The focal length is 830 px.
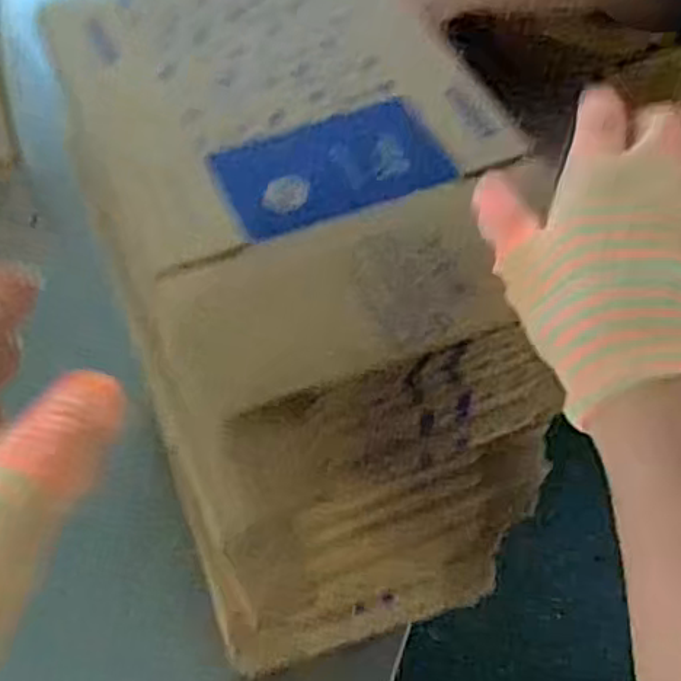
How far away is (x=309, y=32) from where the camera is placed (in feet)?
1.69

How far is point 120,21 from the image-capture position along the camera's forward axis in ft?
1.67

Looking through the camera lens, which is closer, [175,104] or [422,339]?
[422,339]

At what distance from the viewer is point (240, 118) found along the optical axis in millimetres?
470

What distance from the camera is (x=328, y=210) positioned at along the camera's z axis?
433mm

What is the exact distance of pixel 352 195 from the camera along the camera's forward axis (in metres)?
0.44

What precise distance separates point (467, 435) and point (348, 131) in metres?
0.18

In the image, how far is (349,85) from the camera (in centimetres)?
49.1

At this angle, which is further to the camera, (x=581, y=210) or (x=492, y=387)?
(x=492, y=387)

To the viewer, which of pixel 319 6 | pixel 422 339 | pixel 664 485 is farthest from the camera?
pixel 319 6

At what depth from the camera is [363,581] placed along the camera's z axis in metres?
0.57

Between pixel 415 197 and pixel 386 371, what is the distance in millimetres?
99

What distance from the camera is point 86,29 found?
19.85 inches

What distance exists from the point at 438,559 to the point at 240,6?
0.39m

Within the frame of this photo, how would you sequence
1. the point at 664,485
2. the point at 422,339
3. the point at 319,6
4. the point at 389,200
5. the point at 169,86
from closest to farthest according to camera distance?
the point at 664,485
the point at 422,339
the point at 389,200
the point at 169,86
the point at 319,6

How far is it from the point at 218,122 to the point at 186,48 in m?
0.06

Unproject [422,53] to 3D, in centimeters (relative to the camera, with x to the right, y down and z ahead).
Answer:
(4.6, -16.4, 50.7)

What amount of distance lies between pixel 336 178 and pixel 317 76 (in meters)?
0.08

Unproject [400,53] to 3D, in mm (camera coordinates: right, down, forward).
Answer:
(33, -165, 508)

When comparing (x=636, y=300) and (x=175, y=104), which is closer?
(x=636, y=300)

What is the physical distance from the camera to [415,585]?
60.7 centimetres

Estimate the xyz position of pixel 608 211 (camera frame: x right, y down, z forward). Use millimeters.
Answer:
(103, -49, 340)

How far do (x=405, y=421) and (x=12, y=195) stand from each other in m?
0.70
